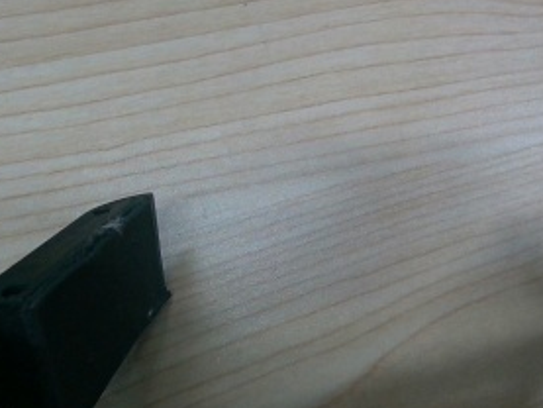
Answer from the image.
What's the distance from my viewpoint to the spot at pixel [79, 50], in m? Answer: About 0.139 m.
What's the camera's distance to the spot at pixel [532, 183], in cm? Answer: About 10.4 cm.
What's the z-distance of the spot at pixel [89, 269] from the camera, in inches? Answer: About 2.7 in.
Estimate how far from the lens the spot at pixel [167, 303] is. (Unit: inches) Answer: About 4.1 in.
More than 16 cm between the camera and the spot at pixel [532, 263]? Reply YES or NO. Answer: NO.
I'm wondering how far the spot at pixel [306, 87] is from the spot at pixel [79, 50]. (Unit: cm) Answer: About 7.2 cm.
